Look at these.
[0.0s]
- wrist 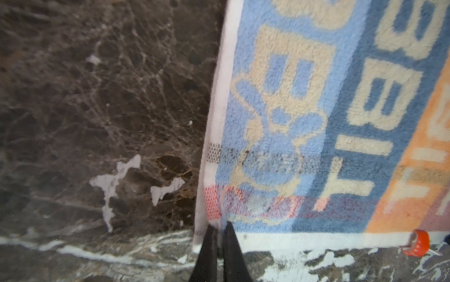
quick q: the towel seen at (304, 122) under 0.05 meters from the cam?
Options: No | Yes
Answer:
No
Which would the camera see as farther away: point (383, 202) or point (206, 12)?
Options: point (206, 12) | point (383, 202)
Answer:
point (383, 202)
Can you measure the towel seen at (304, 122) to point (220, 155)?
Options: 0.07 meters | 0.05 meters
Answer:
0.05 meters
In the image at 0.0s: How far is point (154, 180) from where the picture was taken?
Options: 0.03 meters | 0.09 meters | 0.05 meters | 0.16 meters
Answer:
0.09 meters
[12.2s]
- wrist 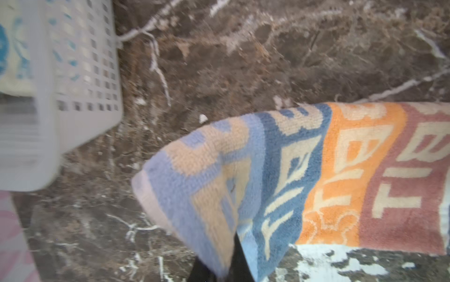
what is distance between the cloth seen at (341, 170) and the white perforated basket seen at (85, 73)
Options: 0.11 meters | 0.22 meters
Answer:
0.22 meters
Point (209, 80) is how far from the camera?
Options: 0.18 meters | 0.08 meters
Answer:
0.18 meters
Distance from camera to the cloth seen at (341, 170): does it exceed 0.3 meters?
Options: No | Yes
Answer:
No
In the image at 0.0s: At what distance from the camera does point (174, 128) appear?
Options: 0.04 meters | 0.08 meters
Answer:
0.08 meters
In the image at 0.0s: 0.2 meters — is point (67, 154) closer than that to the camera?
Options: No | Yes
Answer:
Yes
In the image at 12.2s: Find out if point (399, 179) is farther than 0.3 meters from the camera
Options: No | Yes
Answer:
No
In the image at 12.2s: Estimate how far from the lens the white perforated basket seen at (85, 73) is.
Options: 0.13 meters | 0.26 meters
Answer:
0.13 meters
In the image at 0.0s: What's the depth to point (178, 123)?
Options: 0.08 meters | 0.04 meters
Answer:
0.08 meters
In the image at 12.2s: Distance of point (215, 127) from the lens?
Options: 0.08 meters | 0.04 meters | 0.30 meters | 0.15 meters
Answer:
0.08 meters
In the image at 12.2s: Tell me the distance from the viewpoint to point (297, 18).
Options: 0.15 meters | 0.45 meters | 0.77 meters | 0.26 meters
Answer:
0.15 meters
